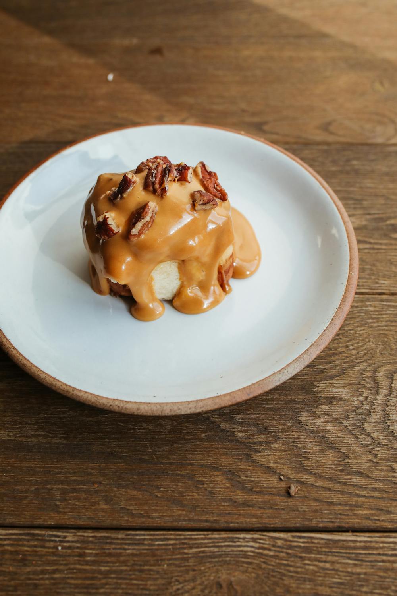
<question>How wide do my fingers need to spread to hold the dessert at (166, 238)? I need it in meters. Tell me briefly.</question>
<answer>Something like 0.099m.</answer>
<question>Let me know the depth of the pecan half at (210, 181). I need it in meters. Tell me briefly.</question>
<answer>Maybe 0.449m.</answer>
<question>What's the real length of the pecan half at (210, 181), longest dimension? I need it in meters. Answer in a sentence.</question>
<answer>I'd put the pecan half at (210, 181) at 0.025m.</answer>
